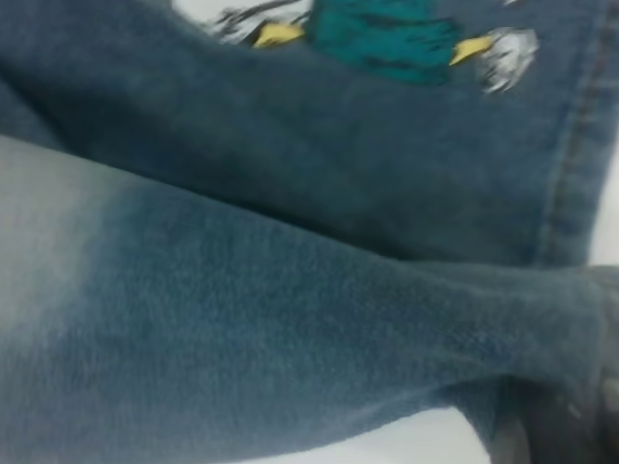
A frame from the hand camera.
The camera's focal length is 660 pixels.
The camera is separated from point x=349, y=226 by 0.260 m.
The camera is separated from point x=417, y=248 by 0.258 m.
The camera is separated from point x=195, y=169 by 0.266 m.
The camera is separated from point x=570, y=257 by 0.255 m.
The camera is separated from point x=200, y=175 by 0.266 m.
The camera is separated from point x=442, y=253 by 0.258 m.
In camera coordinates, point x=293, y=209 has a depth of 0.262 m.
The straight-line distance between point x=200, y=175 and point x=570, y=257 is 0.148 m.
